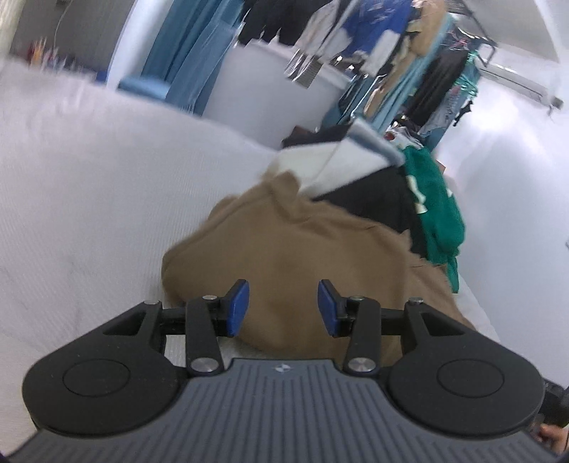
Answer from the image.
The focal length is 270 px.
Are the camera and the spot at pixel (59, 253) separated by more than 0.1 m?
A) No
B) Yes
B
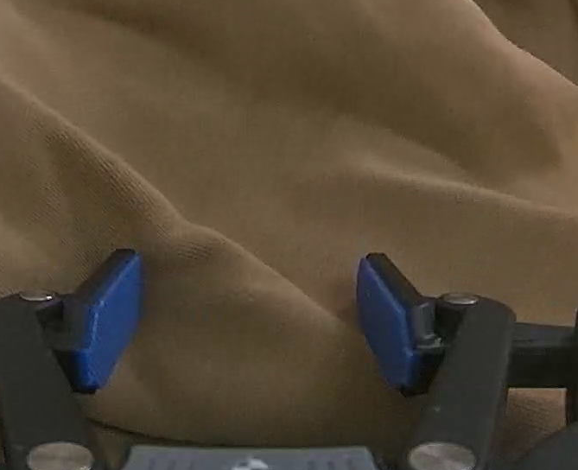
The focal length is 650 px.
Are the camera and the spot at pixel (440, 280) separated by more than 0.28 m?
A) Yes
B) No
B
